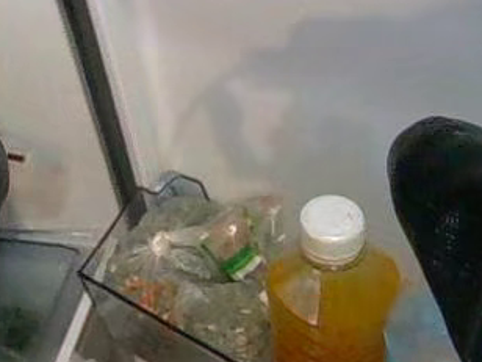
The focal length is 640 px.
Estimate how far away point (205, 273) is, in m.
0.465
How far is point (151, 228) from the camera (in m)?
0.498
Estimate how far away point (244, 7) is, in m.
0.396
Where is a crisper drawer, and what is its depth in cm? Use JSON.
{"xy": [160, 337], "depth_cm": 46.5}
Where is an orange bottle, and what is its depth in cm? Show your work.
Pixel: (334, 290)
Edge pixels: (269, 302), (385, 320)
Size in pixels = √((385 - 269)² + (320 - 302)²) = 117 px
True size ≈ 5.9 cm
Distance from the camera = focal length · true size / size in pixels = 640 · 5.9 / 117 = 32.3 cm
